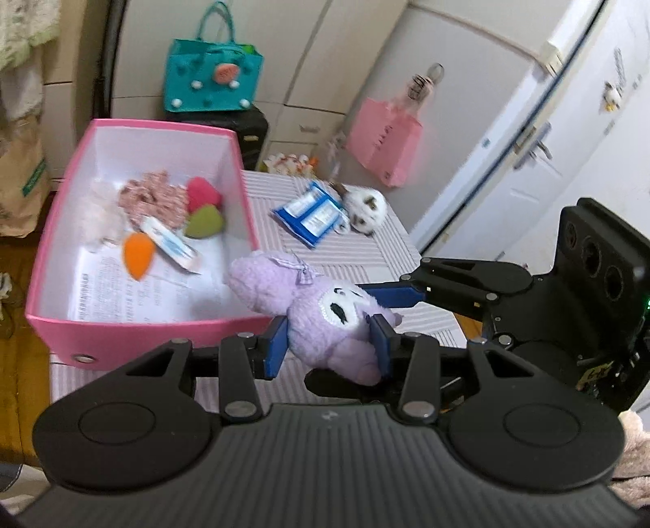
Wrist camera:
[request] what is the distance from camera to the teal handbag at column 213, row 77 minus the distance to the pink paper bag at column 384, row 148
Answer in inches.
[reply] -13.8
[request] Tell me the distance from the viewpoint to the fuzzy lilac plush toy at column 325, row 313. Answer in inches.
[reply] 5.8
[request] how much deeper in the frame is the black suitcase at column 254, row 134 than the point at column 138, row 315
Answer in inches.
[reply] 26.0
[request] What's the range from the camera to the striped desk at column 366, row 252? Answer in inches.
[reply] 19.7
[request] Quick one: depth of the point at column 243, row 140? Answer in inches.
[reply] 36.1
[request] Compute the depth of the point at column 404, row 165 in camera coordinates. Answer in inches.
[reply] 40.8
